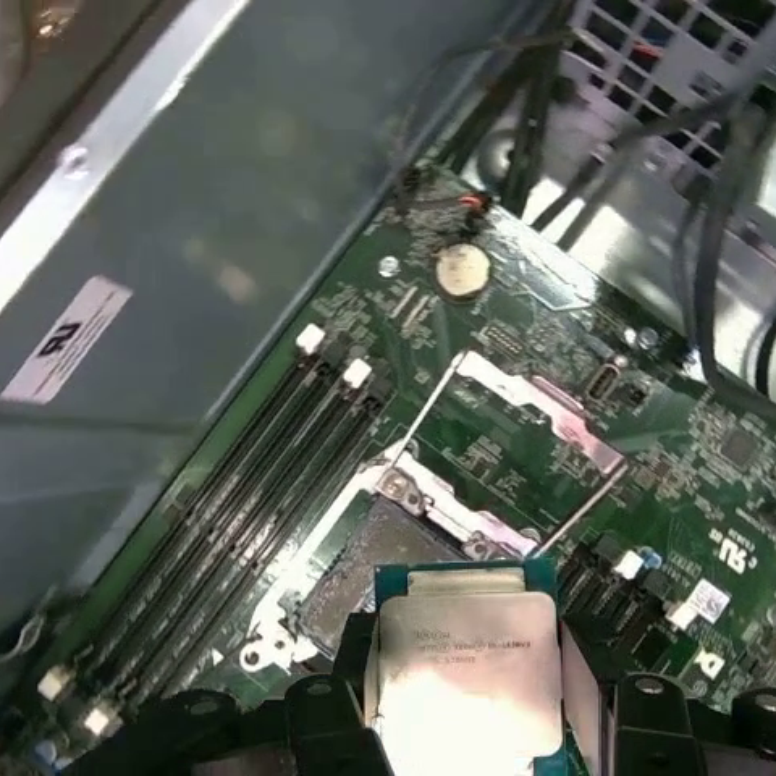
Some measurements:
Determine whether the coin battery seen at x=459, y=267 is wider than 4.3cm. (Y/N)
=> N
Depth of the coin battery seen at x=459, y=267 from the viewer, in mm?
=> about 237mm
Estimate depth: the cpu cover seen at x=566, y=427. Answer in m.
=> about 0.237m
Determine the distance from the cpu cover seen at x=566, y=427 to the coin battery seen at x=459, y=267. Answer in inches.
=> about 2.8in
